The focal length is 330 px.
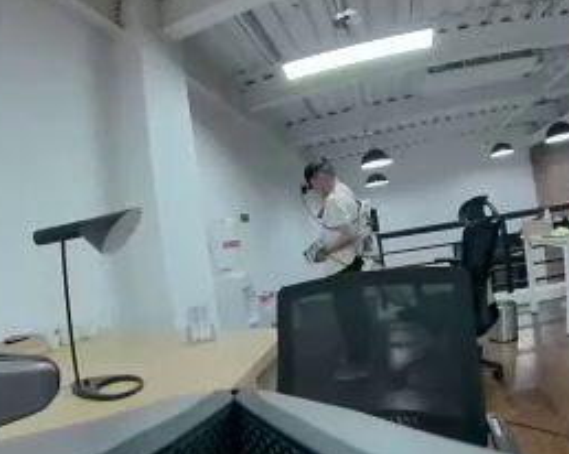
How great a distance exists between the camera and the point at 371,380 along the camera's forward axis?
2.449 ft

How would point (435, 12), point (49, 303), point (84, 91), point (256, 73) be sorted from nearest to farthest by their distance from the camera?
point (49, 303) → point (84, 91) → point (435, 12) → point (256, 73)

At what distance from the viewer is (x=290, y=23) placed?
2763 mm

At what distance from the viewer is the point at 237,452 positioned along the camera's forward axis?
94mm

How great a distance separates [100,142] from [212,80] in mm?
1689

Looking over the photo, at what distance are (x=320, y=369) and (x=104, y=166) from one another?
162.8cm

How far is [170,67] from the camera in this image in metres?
2.094

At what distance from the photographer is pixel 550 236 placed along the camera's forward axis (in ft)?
7.840

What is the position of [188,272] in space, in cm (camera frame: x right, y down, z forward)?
(-58.4, 27.9, 196.5)

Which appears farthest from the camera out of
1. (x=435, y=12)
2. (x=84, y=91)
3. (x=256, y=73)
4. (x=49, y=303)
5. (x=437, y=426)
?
(x=256, y=73)

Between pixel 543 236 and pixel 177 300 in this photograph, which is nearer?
pixel 177 300

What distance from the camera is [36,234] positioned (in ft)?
2.499

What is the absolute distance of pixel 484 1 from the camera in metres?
2.675

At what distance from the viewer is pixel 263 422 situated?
0.087 metres

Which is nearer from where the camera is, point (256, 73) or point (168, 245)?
point (168, 245)

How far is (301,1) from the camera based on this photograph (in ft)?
8.106

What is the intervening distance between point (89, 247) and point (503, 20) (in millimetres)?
4447

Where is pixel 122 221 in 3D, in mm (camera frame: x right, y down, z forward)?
(-397, -13, 756)

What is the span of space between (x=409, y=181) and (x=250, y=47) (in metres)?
3.102

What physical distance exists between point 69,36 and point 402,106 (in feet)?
14.142

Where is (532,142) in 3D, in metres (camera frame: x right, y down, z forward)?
(3.799, -1.264, 4.458)

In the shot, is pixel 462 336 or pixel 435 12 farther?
pixel 435 12

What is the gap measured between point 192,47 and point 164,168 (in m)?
1.563
